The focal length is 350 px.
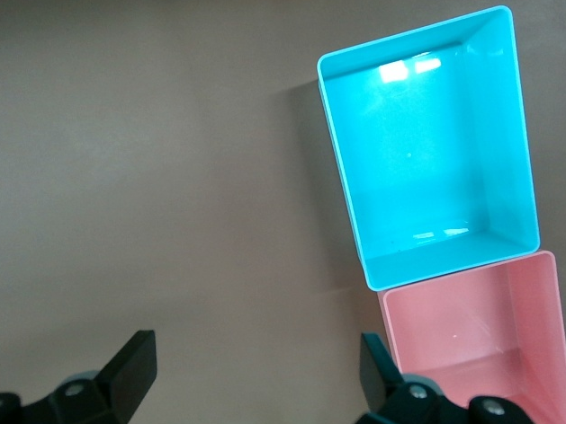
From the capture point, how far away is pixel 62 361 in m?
0.605

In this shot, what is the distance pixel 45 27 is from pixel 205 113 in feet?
0.874

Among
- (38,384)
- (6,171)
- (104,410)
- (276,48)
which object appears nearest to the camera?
(104,410)

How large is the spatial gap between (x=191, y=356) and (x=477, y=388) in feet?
1.669

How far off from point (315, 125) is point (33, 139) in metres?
0.443

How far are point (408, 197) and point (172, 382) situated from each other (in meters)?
0.515

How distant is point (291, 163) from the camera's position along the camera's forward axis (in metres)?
0.548

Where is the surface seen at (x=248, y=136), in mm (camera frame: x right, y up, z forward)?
(-53, 117, 541)

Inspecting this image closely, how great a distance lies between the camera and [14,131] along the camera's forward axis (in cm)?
54.3

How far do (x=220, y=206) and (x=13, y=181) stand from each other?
1.104 ft

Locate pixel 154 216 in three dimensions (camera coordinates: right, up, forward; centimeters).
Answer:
(-20.8, -0.7, 56.3)

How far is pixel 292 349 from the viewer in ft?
1.967

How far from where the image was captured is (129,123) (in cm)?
53.9

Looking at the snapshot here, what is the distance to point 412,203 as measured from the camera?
556 millimetres

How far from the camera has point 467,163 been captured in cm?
54.4

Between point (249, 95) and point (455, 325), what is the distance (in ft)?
1.678

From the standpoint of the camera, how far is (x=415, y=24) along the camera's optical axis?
51.2 centimetres

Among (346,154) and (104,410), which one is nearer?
(104,410)

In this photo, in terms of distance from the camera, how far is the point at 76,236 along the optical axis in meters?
0.569

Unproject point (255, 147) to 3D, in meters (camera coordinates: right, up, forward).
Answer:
(-0.043, 0.100, 0.544)

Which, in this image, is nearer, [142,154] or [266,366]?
[142,154]

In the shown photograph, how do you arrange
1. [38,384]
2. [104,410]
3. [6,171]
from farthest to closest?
[38,384], [6,171], [104,410]

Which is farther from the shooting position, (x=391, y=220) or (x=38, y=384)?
(x=38, y=384)
